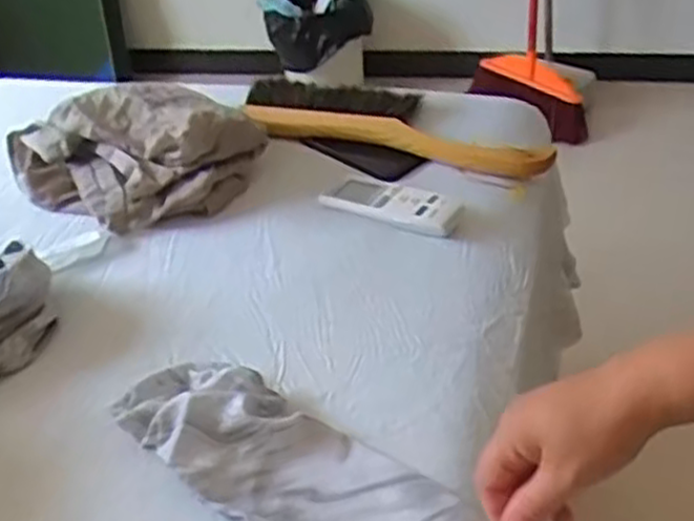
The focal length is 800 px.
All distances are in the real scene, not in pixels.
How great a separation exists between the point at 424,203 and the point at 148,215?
300mm

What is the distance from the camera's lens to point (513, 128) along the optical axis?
108.1 centimetres

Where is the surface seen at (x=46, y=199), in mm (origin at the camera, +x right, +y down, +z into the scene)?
(-336, -69, 915)

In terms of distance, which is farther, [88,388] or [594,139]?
[594,139]

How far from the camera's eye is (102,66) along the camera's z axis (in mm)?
2515

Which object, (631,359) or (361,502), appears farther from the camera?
(361,502)

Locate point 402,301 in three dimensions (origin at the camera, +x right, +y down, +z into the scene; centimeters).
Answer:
(5.0, 3.7, 71.9)

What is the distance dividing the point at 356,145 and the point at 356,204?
0.140 m

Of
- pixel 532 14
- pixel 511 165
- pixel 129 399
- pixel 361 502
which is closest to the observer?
pixel 361 502

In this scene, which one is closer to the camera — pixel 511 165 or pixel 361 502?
pixel 361 502

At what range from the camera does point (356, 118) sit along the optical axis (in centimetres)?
95.1

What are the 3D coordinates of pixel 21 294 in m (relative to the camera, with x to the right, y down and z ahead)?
(-0.284, 0.030, 0.714)

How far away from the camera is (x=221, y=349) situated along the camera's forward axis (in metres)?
0.698

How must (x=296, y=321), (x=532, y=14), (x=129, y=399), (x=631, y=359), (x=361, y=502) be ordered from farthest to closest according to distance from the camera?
1. (x=532, y=14)
2. (x=296, y=321)
3. (x=129, y=399)
4. (x=361, y=502)
5. (x=631, y=359)

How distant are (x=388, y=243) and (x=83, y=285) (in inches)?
11.96

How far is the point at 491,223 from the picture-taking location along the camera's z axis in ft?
2.633

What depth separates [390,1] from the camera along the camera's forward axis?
2548 mm

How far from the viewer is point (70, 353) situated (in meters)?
0.722

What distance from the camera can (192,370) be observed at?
66.3 cm

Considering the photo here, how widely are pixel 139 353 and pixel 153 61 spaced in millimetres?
2261

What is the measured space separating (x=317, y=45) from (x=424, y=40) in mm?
668

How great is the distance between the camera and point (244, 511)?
54.7 cm

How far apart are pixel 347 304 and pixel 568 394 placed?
0.322m
